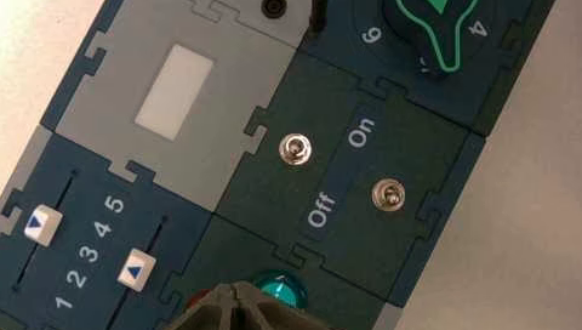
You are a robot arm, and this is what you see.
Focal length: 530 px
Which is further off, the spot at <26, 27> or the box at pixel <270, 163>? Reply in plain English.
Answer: The spot at <26, 27> sits farther back.
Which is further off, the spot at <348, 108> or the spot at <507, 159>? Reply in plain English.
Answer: The spot at <507, 159> sits farther back.
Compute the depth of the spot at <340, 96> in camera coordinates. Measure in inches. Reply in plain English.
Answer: Depth: 11.5 inches.
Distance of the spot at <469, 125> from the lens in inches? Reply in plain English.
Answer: About 11.6 inches.
